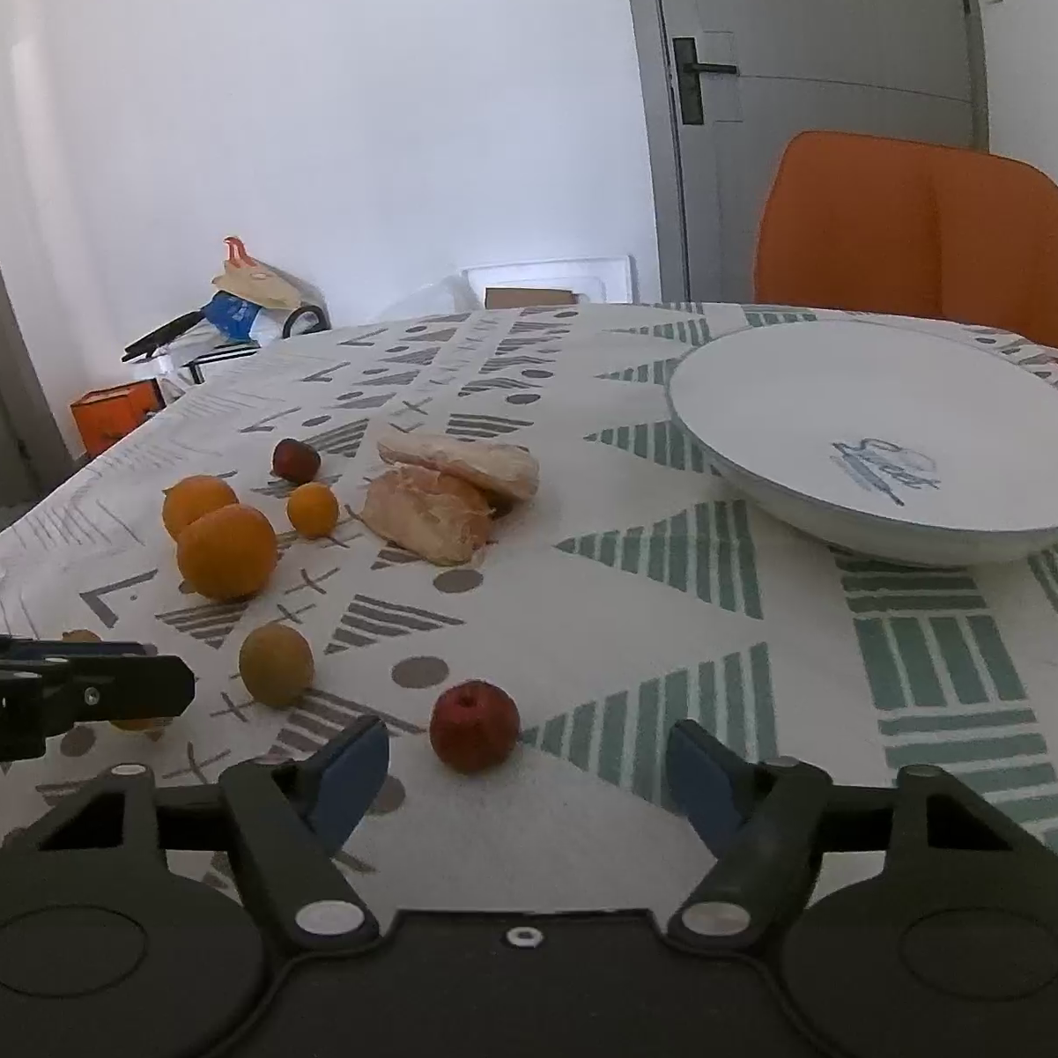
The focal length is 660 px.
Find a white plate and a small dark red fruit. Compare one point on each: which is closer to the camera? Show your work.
White plate: at (890, 440), depth ≈ 27.8 cm
Small dark red fruit: at (473, 730), depth ≈ 16.9 cm
Depths: 16.9 < 27.8
Closer to the camera: small dark red fruit
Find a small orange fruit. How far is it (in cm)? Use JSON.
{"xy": [229, 551], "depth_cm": 24.1}
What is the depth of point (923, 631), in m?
0.190
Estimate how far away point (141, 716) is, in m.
0.151
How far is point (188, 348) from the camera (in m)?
1.811
